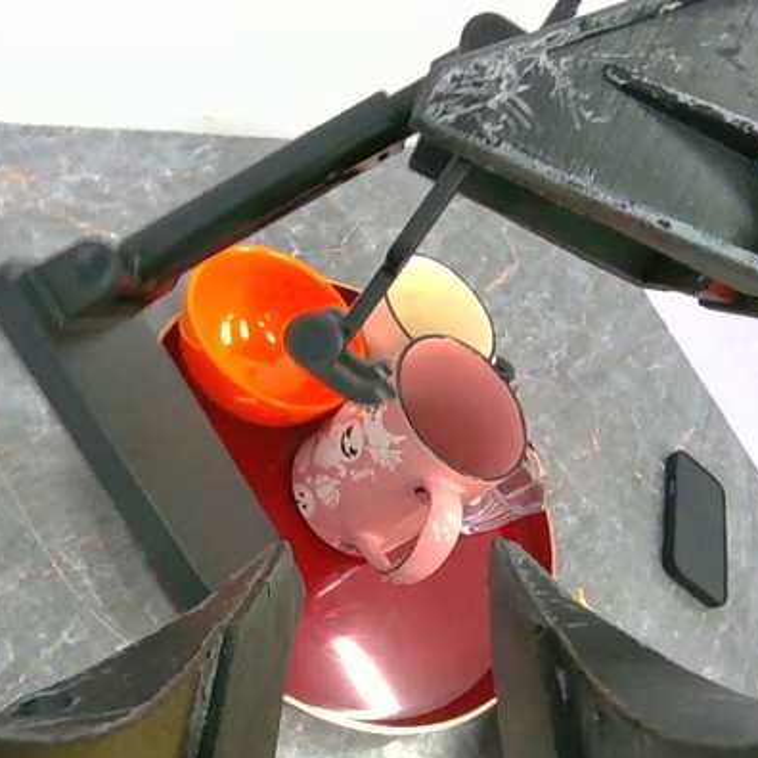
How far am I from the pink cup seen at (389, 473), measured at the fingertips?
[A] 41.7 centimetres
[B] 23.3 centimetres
[B] 23.3 centimetres
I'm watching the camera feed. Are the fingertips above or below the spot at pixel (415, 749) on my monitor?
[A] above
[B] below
[A] above
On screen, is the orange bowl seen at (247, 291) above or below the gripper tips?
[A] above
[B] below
[A] above
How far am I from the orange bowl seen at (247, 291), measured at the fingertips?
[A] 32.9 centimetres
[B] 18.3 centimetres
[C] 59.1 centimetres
[A] 32.9 centimetres
